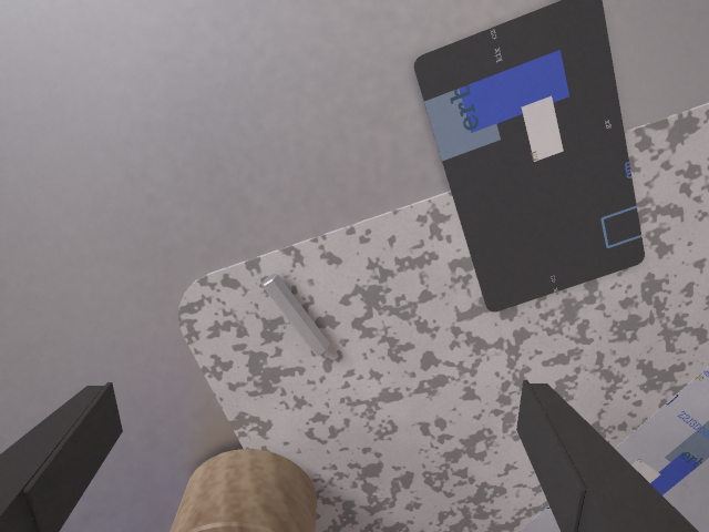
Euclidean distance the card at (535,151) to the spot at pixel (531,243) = 29 mm.
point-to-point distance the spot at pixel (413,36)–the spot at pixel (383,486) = 162 mm.
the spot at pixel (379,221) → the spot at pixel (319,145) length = 30 mm.
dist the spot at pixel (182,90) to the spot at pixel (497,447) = 167 mm.
